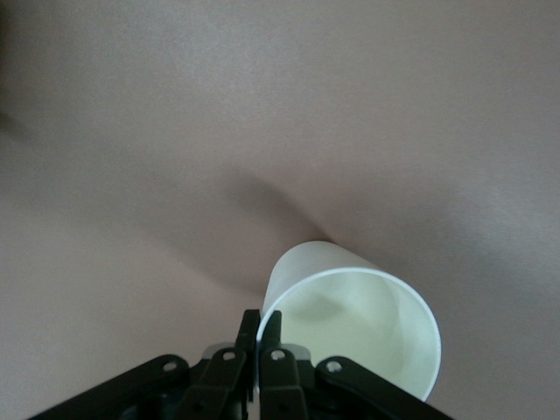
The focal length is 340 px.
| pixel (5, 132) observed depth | 0.218 meters |
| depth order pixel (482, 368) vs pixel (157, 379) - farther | Pixel (482, 368) |
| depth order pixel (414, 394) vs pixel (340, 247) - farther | Pixel (340, 247) |
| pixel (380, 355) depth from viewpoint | 0.176 meters |
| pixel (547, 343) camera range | 0.226 meters |
